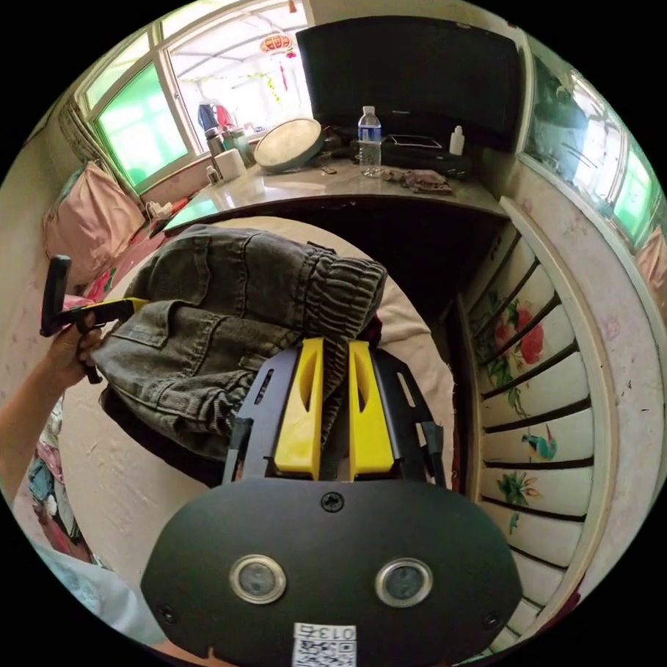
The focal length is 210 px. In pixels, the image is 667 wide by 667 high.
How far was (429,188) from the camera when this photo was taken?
491 millimetres

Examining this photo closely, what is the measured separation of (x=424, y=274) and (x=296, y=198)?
58.1cm

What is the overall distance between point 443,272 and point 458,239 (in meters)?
0.201

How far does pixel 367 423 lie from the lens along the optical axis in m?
0.071

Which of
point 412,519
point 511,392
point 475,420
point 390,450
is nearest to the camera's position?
point 412,519

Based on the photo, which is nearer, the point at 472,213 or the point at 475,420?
the point at 472,213

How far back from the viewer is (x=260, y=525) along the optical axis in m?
0.035

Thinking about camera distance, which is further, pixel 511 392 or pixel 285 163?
pixel 285 163

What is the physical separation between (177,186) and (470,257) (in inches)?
67.34

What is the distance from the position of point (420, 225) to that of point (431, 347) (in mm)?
467

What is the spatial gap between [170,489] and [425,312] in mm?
1282

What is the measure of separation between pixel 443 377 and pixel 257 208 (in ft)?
2.263

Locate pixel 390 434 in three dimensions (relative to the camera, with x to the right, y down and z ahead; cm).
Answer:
(2.1, 3.6, 6.6)

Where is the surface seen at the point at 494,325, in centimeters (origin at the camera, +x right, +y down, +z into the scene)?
(56.8, -3.7, 60.0)

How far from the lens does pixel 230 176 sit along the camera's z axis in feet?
2.538

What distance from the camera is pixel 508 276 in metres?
0.509

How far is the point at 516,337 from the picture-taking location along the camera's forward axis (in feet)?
1.556

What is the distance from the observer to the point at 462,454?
0.699 meters

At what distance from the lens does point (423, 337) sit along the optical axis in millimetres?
312

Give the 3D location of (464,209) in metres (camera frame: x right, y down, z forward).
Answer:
(0.381, -0.365, 0.469)

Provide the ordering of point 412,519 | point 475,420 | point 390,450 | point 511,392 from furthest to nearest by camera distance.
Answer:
point 475,420 > point 511,392 > point 390,450 > point 412,519

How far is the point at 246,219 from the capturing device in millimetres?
580

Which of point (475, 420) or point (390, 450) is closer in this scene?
point (390, 450)
